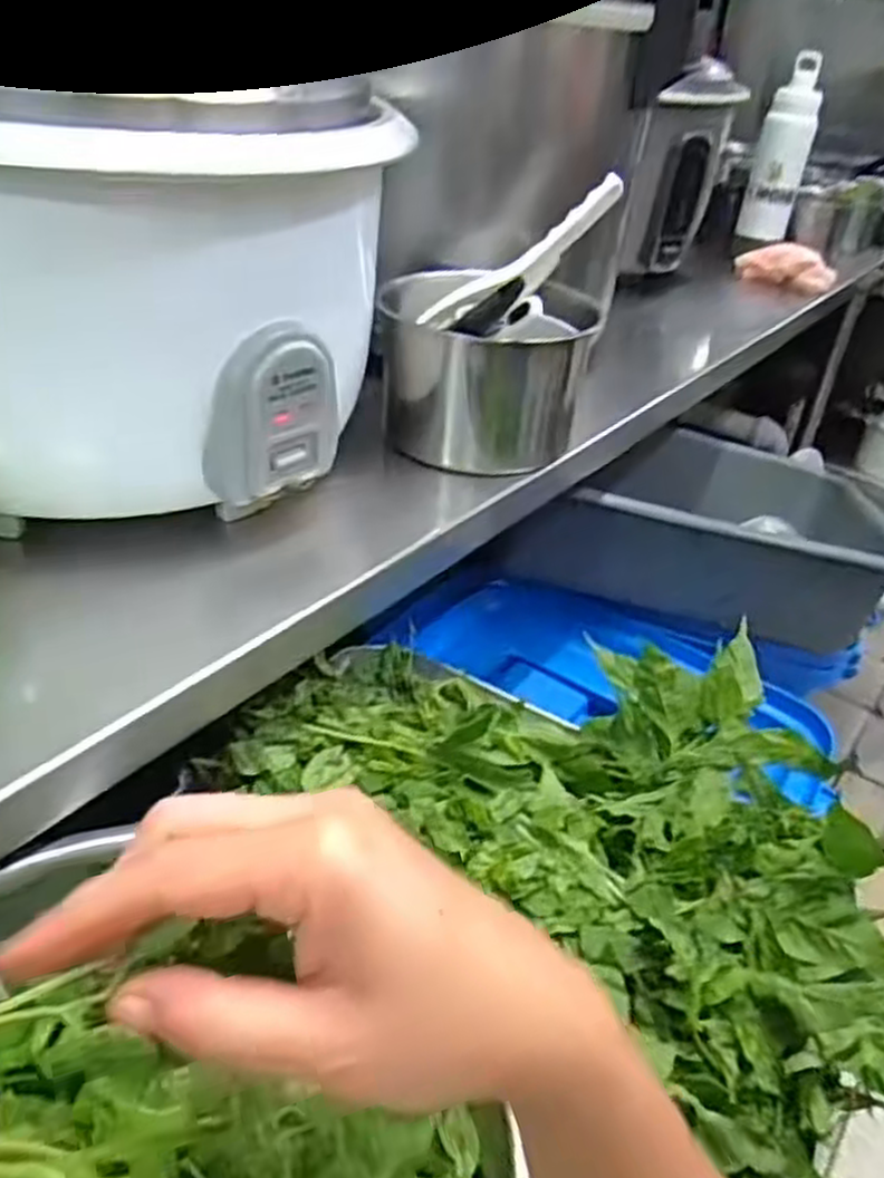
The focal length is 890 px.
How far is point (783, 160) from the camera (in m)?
1.34
